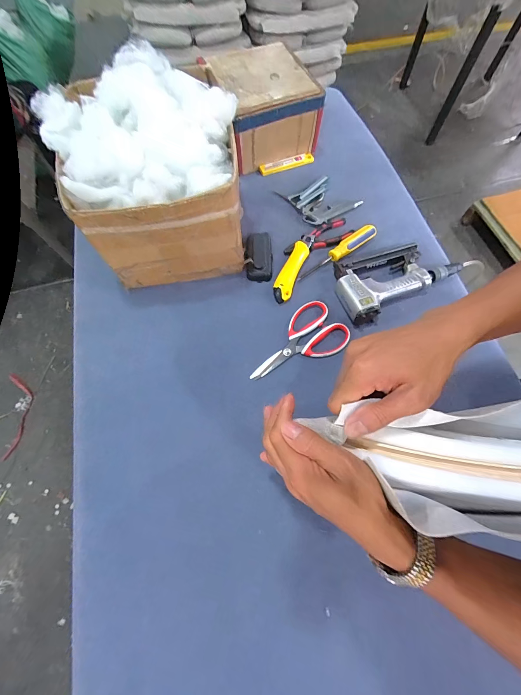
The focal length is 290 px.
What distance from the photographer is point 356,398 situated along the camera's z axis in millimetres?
243

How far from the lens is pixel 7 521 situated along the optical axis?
105.5 cm

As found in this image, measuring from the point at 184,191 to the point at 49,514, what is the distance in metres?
1.27

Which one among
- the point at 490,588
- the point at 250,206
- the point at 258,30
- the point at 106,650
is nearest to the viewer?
the point at 490,588

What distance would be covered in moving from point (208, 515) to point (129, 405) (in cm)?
22.0

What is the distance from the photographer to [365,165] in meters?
0.69

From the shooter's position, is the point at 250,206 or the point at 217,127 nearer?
the point at 217,127

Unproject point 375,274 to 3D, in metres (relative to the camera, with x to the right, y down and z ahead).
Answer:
(0.230, -0.146, 0.569)

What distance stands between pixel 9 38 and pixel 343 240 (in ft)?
6.05

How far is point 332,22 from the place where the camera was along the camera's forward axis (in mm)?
1177

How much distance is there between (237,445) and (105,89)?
55.7 cm

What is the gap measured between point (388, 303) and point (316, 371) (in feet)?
0.64

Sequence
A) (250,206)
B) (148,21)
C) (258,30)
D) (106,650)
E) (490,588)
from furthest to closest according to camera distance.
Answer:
(258,30) → (148,21) → (250,206) → (106,650) → (490,588)

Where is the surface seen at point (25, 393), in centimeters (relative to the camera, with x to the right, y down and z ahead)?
(-102.5, 19.9, 124.2)

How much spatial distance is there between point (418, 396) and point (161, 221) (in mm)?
398

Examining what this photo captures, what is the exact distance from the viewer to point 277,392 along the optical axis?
49.1 cm

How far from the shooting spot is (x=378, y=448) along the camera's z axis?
0.897 feet

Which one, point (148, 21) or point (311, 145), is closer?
point (311, 145)

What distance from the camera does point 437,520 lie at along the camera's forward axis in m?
0.23

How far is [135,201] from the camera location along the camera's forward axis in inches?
15.73

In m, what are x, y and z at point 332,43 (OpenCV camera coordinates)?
(0.311, -1.311, 1.232)

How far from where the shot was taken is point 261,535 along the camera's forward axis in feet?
1.34

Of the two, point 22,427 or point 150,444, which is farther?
point 22,427
